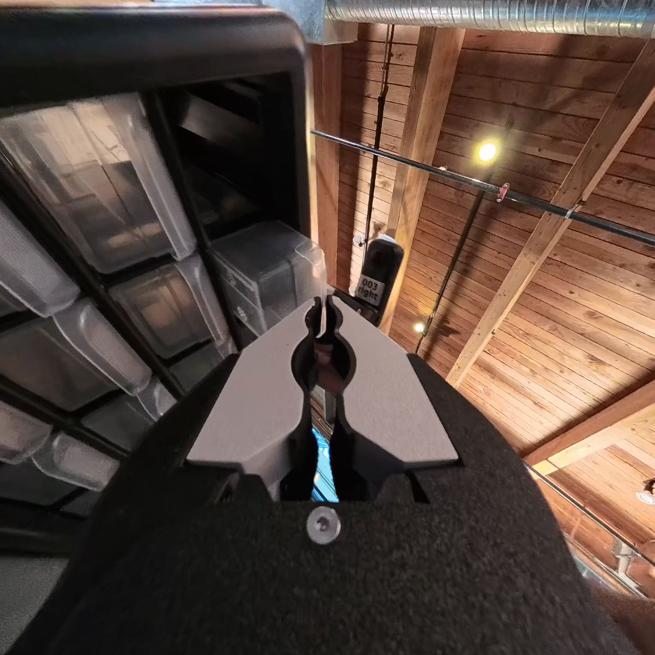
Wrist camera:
The vector from the surface at [83, 49] to the surface at [406, 35] has a length of 3.26m.
The depth offset of the surface at [525, 332] relative to the black cabinet at [137, 42] is 2.72m.
Looking through the camera, the surface at [201, 418] is about 0.07m away.
The estimated depth of the surface at [645, 166] from the camera is 1.73m.
The actual distance between the surface at [616, 48] and the black cabinet at [137, 42] is close to 2.70m.
distance from the surface at [645, 166] to the surface at [523, 419] is roughly 2.66m
Looking through the camera, the surface at [83, 49] is about 0.07m away.
